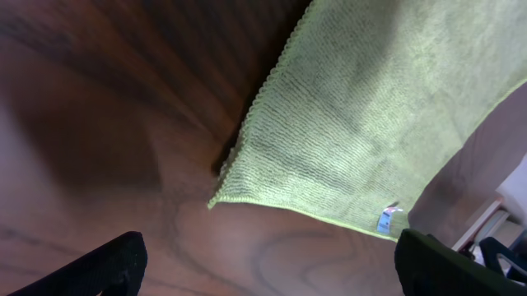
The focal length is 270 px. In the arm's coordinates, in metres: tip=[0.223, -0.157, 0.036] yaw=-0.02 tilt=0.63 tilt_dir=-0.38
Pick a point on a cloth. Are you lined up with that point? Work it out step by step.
Cloth: at (396, 71)
Going straight down, the gripper lands at: (206, 167)
Error right in the picture ≈ 0.127 m
Error up in the picture ≈ 0.023 m
Picture right, in the arm's axes = (cos(yaw), sin(yaw)) = (cos(-0.02), sin(-0.02)) = (1.000, -0.020)
Picture up, in the arm's axes = (-sin(yaw), cos(yaw)) = (0.020, 1.000)
Move = error right * picture right + error up * picture up = 0.127 * (1.000, -0.020) + 0.023 * (0.020, 1.000) = (0.127, 0.020) m
Target = tip + move = (0.223, -0.157) + (0.127, 0.020) = (0.350, -0.137) m
Distance to move = sqrt(0.127^2 + 0.020^2) = 0.129 m
Lined up (within 0.02 m)? 0.129 >= 0.02, so no
